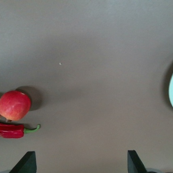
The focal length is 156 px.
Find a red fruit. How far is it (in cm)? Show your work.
Location: (14, 104)
Endpoints: (1, 96), (26, 113)
Size in pixels = sqrt((26 - 1)^2 + (113 - 96)^2) = 30 px
Physical size: about 7.5 cm
Depth = focal length * physical size / size in pixels = 156 * 7.5 / 30 = 39.0 cm
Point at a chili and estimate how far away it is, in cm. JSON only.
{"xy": [4, 130], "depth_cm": 45.6}
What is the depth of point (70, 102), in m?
0.455
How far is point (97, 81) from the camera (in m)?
0.429
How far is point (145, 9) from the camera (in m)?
0.354
